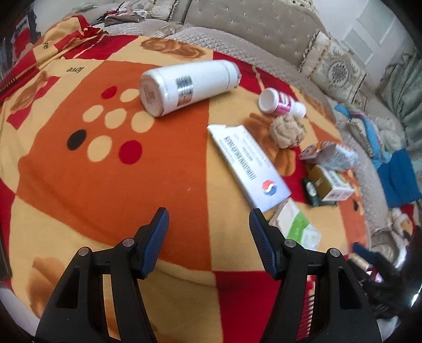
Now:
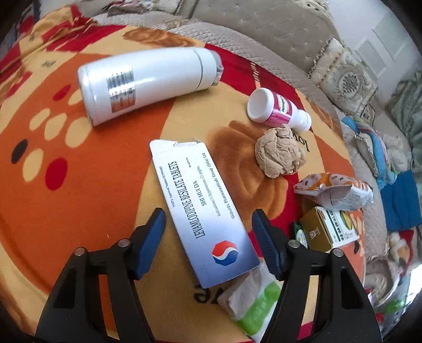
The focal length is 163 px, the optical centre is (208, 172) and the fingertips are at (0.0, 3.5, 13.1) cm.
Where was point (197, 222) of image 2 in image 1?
[250, 170]
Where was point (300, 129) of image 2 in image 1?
[298, 116]
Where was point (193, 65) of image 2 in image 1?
[224, 74]
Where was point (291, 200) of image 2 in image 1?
[298, 164]
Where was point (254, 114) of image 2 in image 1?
[264, 107]
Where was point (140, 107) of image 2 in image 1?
[190, 104]
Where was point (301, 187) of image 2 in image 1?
[304, 154]
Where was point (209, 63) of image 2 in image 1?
[233, 72]
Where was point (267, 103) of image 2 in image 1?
[274, 99]
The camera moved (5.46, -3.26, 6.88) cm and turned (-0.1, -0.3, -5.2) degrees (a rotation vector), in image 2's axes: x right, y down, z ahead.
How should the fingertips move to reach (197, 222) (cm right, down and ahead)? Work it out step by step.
In image 1: (250, 170)
Lens distortion: small
Without the rotation = (250, 170) rotated by (0.1, 0.3, 5.2) degrees = (251, 174)
Disparity in x = 251 - 197 = 54 px
Pixels from centre = 251 - 208 = 43 px
Depth = (focal length * move right - pixels from centre * move ahead) / disparity = (163 * 5.46 - 43 * 6.88) / 54 = (889.98 - 295.84) / 54 = 594.14 / 54 = 11.0 cm
Right of the camera = (x - centre x) * depth / focal length = (197 - 208) * 11.0 / 163 = -0.7 cm
Down from the camera = (y - centre y) * depth / focal length = (222 - 172) * 11.0 / 163 = 3.4 cm
From the fingertips = (right, down, depth) - fingertips = (-0.7, 3.4, 11.0) - (0.0, 3.5, 13.1) = (-0.7, -0.1, -2.1) cm
Is that point where the fingertips would close? yes
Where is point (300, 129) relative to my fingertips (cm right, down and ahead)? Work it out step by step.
In image 1: (298, 116)
Lens distortion: too large to triangulate
Estimated depth ~ 22.3 cm
Right of the camera ~ 14.6 cm
Down from the camera ~ -6.8 cm
From the fingertips = (right, down, depth) - fingertips = (14.6, -6.8, 22.3) - (0.0, 3.5, 13.1) = (14.6, -10.3, 9.2) cm
Is that point where the fingertips would close? no
